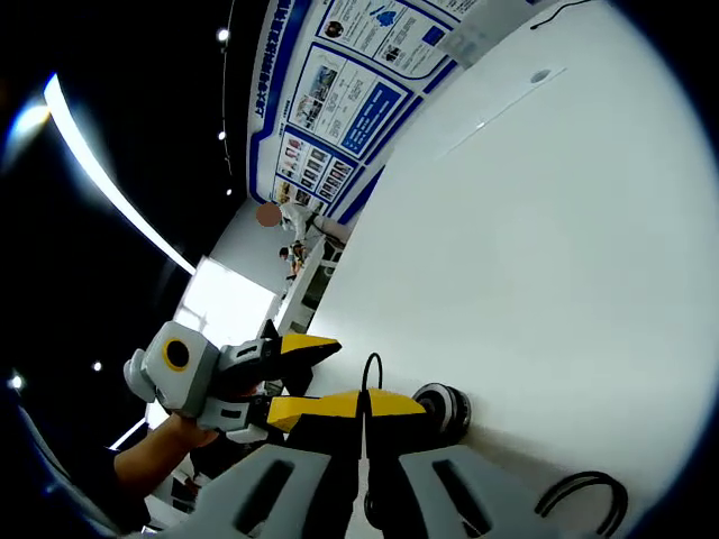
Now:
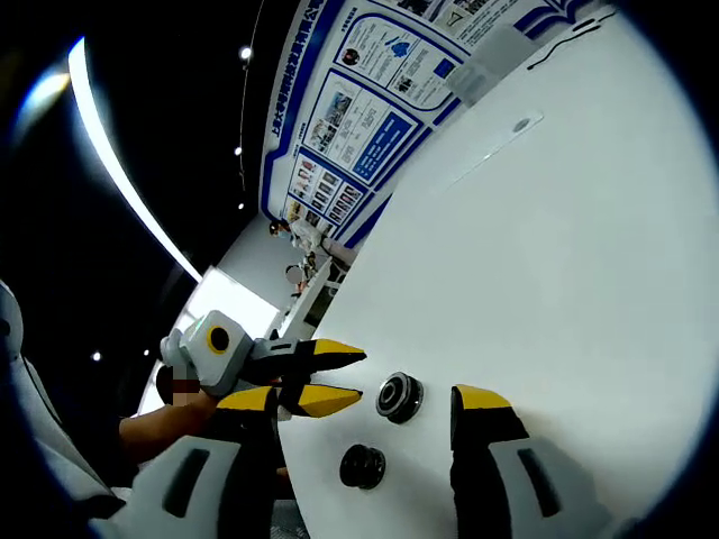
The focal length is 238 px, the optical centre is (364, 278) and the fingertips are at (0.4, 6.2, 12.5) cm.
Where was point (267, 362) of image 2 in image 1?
[235, 371]
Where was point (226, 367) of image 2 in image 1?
[191, 385]
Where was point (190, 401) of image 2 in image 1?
[168, 426]
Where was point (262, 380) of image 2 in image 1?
[232, 395]
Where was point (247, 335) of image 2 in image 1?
[211, 343]
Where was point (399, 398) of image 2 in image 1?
[444, 415]
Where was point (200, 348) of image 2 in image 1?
[159, 368]
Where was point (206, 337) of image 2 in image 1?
[162, 354]
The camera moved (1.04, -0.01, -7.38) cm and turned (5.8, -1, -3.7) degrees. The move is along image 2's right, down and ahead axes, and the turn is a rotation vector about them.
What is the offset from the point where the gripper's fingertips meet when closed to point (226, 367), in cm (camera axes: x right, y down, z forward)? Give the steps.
Match in image 1: (191, 385)
Lens distortion: too large to triangulate
Estimated depth ≈ 18.2 cm
Right of the camera ≈ -12.7 cm
Down from the camera ≈ 8.3 cm
Offset = (right, down, depth) − fingertips = (-12.7, 8.3, 18.2) − (0.4, 6.2, 12.5) = (-13.1, 2.1, 5.7) cm
If I closed now, would that point be between the fingertips? no
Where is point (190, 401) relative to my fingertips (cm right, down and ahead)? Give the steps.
Match in image 1: (168, 426)
Lens distortion: too large to triangulate
Estimated depth ≈ 18.4 cm
Right of the camera ≈ -19.3 cm
Down from the camera ≈ 13.7 cm
Offset = (right, down, depth) − fingertips = (-19.3, 13.7, 18.4) − (0.4, 6.2, 12.5) = (-19.7, 7.5, 5.9) cm
If I closed now, would that point be between the fingertips? no
